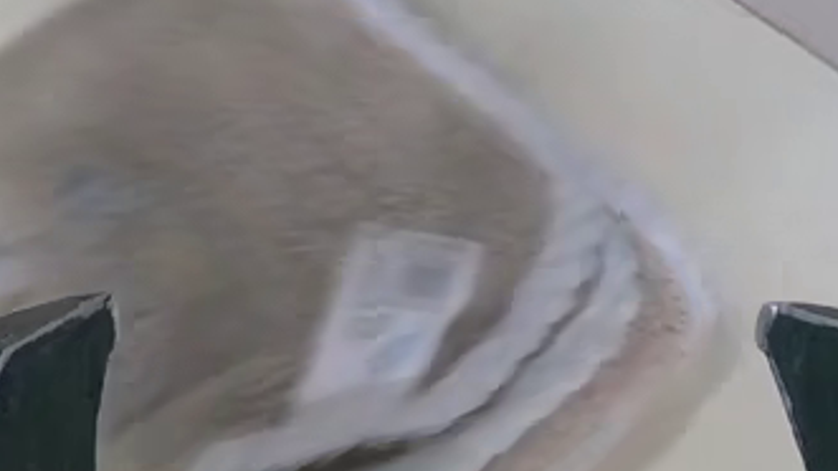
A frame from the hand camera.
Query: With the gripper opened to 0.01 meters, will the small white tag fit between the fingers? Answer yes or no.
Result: no
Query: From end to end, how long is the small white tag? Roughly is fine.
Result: 0.04 meters
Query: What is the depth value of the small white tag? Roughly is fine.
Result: 0.22 meters
